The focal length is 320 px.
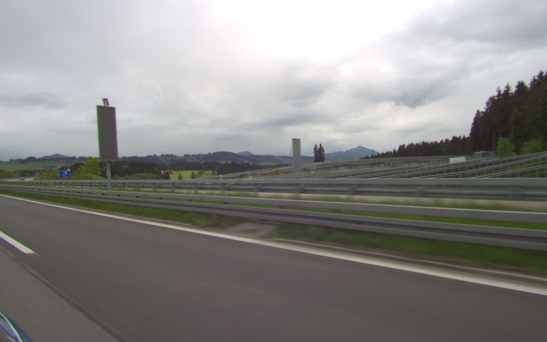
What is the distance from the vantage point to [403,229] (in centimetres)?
607

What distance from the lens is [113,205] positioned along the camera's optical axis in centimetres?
1461

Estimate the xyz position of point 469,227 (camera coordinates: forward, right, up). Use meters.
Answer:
(5.32, 3.24, -0.92)

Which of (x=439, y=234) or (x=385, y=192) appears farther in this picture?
(x=385, y=192)

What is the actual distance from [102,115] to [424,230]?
18770mm

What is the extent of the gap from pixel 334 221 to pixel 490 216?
286 cm

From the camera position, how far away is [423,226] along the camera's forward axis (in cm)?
591

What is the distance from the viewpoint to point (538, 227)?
17.9ft

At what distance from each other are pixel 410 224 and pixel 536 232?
70.7 inches

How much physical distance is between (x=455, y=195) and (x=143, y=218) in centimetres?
1031

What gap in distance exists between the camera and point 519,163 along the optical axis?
188ft

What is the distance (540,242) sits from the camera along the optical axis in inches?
188

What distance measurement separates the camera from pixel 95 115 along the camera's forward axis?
721 inches

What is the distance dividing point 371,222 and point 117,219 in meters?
10.1

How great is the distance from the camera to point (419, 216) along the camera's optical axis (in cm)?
656

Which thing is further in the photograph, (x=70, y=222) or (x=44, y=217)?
(x=44, y=217)

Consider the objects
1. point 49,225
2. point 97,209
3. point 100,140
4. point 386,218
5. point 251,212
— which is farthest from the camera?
point 100,140

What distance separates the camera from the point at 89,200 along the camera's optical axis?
1699 centimetres

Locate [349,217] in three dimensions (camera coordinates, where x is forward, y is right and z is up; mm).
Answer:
(6811, 1621, -974)

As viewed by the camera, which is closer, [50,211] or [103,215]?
[103,215]

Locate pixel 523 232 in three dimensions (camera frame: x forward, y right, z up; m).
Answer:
(4.92, 3.81, -0.91)

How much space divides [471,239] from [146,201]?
1123 centimetres

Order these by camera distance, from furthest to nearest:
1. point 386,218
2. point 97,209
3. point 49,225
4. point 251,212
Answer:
point 97,209 → point 49,225 → point 251,212 → point 386,218
